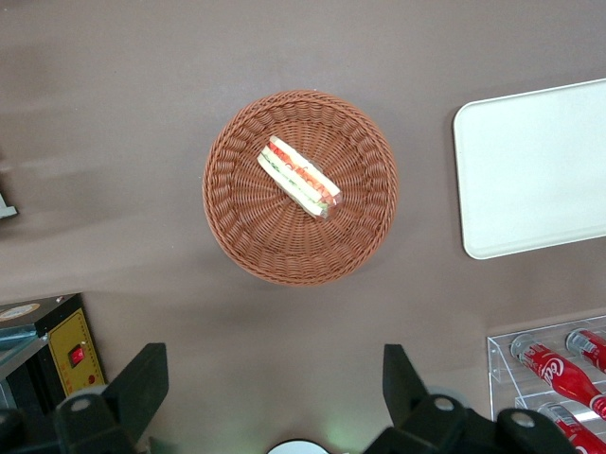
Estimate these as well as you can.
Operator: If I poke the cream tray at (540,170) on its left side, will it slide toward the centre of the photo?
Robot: No.
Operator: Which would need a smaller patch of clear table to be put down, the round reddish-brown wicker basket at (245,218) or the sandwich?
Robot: The sandwich.
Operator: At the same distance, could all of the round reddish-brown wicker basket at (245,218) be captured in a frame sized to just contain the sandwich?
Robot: No.
